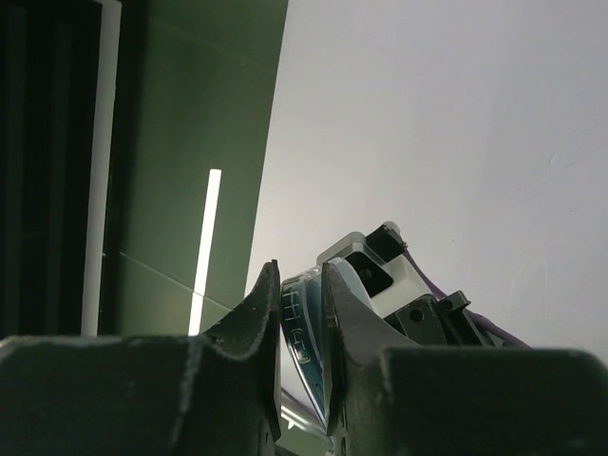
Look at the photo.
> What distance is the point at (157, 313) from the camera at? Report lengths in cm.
143.3 cm.
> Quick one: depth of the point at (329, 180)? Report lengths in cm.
81.7 cm.
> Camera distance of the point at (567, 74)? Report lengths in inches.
23.0 in.
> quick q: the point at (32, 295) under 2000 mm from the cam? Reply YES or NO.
YES.
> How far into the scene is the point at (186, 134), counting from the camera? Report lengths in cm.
123.2 cm.
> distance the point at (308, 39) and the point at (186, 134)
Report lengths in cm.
58.9 cm.
